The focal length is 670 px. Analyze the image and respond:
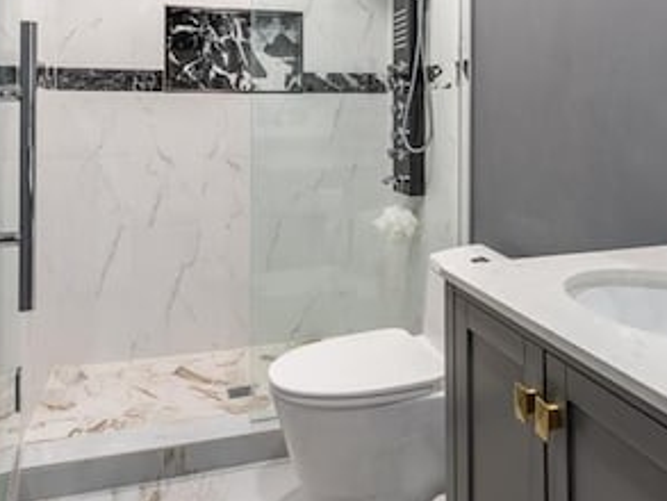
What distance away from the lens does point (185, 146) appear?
3.16 metres

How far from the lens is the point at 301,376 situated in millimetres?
1895

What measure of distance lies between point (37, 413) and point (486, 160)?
6.44ft

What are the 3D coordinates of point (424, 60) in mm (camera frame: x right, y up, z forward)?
(359, 744, 2525)

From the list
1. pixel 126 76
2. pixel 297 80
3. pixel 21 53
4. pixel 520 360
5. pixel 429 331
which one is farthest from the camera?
pixel 126 76

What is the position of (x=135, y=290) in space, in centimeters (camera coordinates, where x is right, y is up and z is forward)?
(-88, -16, 323)

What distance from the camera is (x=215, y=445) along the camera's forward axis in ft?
8.08

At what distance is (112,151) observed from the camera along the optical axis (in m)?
3.11

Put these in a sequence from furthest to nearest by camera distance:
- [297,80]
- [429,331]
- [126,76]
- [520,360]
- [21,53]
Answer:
[126,76]
[297,80]
[429,331]
[21,53]
[520,360]

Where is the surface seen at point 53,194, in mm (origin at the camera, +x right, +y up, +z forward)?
(-1194, 262, 3070)

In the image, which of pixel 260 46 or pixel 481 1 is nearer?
pixel 481 1

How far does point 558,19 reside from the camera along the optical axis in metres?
1.78

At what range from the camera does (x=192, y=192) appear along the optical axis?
127 inches

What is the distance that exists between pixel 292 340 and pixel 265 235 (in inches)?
16.4

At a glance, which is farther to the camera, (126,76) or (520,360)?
(126,76)

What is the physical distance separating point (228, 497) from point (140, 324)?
117cm

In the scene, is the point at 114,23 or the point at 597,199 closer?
the point at 597,199

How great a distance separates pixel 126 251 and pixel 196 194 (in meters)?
0.39

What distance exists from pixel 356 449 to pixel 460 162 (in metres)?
1.09

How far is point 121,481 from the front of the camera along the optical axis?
94.9 inches

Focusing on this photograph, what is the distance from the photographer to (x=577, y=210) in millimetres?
1778

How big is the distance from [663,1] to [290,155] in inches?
60.3

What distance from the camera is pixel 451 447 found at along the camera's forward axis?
4.42 feet
